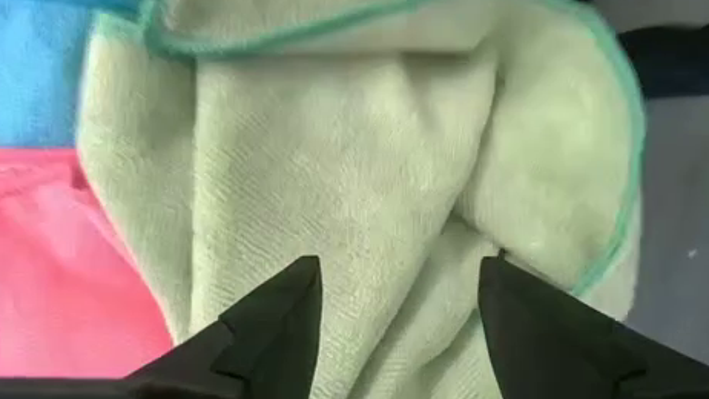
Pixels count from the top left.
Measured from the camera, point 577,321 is 7.4 cm away.
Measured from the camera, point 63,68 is 16.7 cm away.
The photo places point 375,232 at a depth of 16.5 cm.
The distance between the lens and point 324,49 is 17.2 cm.
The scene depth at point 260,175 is 15.9 cm.
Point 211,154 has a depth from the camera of 15.6 cm.
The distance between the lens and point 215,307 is 15.4 cm.
